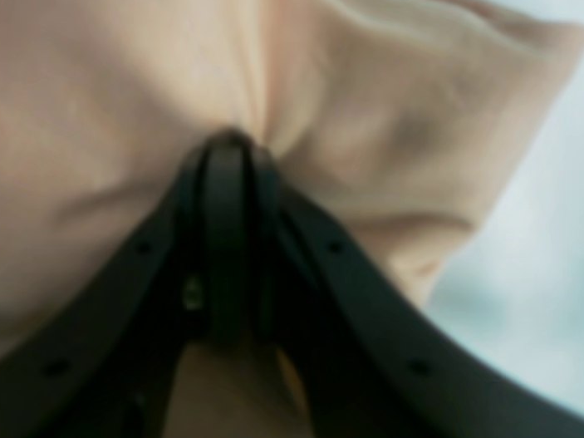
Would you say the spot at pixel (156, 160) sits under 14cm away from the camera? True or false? True.
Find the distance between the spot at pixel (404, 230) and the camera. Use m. The spot at pixel (404, 230) sits about 0.112m away.
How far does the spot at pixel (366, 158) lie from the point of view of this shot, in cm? Approximately 11.1cm.
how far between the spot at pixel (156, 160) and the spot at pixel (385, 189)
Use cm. Straight line: 5.6cm.
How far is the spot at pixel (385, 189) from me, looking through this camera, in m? Maybe 0.111m.
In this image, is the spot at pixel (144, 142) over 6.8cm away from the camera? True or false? True.
